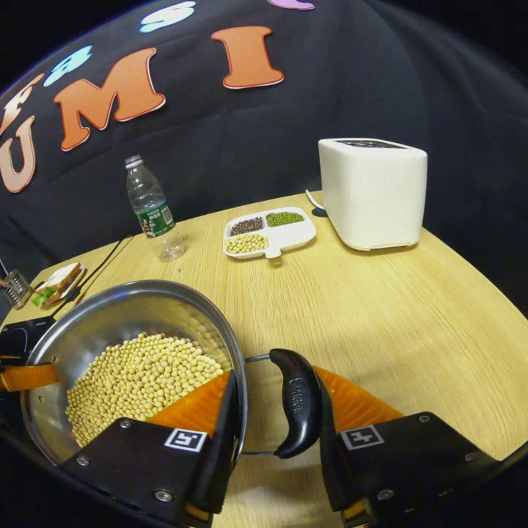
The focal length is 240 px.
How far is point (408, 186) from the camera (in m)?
0.249
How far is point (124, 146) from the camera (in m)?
0.478
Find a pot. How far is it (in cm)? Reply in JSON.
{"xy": [115, 316], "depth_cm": 22.1}
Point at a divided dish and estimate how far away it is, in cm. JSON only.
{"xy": [269, 231], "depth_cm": 40.4}
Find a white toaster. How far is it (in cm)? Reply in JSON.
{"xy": [376, 191], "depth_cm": 26.3}
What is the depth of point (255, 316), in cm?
27.0
